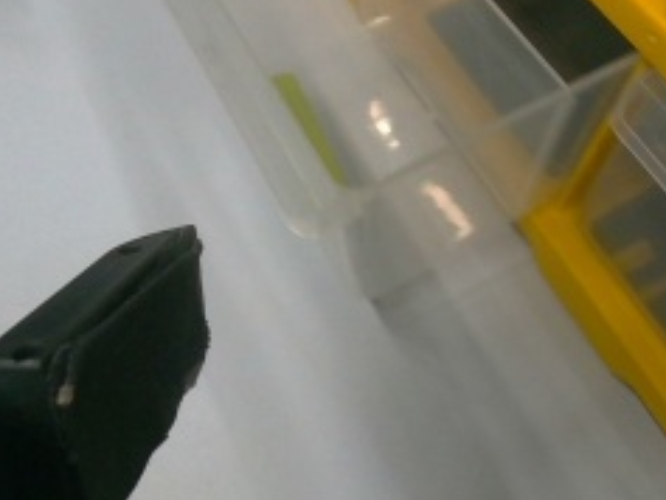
Distance of pixel (226,164) from camera < 50 cm?
=> yes
checking depth order, the drawer at (372,127) or pixel (616,327) nearer the camera?
=> pixel (616,327)
what is distance of pixel (290,259) to the camera
=> 24.6 cm
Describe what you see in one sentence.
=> A dark gripper finger is near a clear plastic drawer with a green item in it, pulled out of a yellow-framed organizer on a pale surface.
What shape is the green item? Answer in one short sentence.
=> It is a long, narrow strip.
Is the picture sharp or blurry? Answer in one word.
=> Blurry
